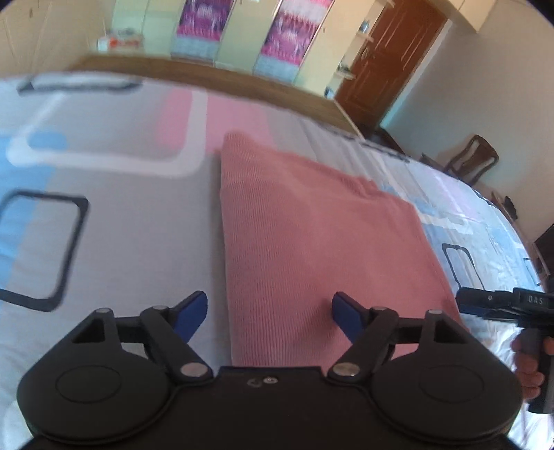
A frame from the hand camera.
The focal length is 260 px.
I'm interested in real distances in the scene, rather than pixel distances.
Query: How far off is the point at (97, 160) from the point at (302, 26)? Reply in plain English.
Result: Roughly 2.31 m in a straight line.
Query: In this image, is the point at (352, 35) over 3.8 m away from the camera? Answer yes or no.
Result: No
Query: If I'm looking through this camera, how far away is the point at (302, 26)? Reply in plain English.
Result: It's 1.67 m away.
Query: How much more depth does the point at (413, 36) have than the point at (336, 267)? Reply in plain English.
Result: The gap is 1.82 m.
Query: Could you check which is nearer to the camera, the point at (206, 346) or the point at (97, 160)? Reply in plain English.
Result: The point at (206, 346), it seems.
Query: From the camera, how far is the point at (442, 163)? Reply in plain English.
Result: It's about 2.25 m away.
